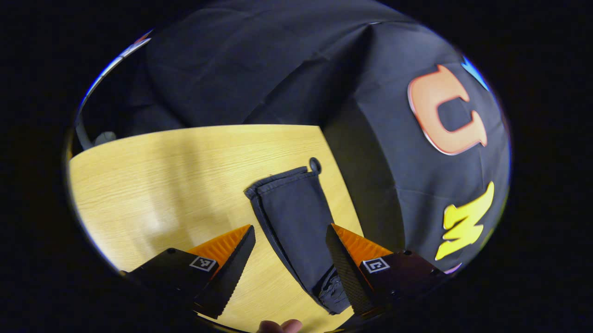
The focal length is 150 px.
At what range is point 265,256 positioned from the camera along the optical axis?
0.213 meters

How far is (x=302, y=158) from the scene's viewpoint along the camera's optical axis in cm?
37.8

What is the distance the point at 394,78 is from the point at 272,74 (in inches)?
15.84

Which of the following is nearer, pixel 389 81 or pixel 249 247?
pixel 249 247

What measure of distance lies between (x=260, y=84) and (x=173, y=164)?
0.463 m

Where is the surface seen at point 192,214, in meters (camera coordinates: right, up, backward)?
(-0.143, -0.072, -0.164)

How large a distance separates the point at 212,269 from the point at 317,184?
323 mm

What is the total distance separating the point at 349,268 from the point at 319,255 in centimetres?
27.5

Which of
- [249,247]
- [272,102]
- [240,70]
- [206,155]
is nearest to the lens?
[249,247]

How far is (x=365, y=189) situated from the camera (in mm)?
440

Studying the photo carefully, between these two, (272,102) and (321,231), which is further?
(272,102)

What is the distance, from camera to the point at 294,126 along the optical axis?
40.7 centimetres

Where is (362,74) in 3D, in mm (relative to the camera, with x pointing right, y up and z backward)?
(203, 323, -321)

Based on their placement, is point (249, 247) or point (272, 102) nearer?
point (249, 247)

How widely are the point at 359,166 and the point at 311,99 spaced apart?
31.2cm

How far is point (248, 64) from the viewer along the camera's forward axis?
0.363 metres

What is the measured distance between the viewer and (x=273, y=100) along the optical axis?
0.548m

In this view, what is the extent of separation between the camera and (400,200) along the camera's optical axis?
0.361m

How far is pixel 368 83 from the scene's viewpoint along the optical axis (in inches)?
12.81

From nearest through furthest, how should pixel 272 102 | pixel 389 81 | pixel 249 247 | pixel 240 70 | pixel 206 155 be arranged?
1. pixel 249 247
2. pixel 206 155
3. pixel 389 81
4. pixel 240 70
5. pixel 272 102

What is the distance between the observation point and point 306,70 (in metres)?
0.416

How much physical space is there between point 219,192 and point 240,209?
0.046 metres

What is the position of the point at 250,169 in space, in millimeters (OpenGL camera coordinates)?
(-81, 1, -261)
